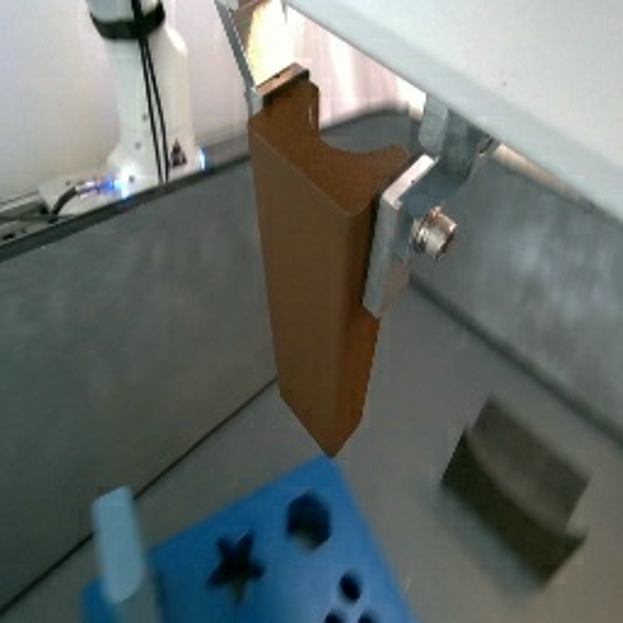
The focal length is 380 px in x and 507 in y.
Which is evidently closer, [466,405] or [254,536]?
[254,536]

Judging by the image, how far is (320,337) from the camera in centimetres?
15.0

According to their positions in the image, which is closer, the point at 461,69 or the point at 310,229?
the point at 461,69

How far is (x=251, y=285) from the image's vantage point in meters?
0.486

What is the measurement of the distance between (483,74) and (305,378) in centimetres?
13.1

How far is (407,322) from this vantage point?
1.957 ft

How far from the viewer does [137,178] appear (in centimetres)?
59.0

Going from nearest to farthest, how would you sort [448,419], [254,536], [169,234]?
[254,536] → [169,234] → [448,419]

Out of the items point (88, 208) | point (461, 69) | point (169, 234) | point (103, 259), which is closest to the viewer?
point (461, 69)

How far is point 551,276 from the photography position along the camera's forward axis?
56.1 centimetres

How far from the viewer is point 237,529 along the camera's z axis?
333 millimetres

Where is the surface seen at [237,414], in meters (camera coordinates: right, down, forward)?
(-0.081, 0.092, 0.465)

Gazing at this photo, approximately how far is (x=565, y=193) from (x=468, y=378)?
267 millimetres

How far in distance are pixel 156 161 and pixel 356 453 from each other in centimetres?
42.8

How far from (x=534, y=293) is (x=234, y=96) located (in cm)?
80.1

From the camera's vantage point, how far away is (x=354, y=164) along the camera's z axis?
0.368ft

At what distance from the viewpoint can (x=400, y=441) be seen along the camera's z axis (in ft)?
1.525

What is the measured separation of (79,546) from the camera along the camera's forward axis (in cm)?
36.0

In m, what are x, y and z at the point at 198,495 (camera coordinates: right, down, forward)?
(-0.111, 0.143, 0.400)

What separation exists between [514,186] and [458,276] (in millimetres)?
138

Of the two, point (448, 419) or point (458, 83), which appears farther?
point (448, 419)

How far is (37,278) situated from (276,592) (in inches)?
11.88

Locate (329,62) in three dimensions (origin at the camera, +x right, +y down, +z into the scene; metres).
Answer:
(0.062, -0.459, 0.919)
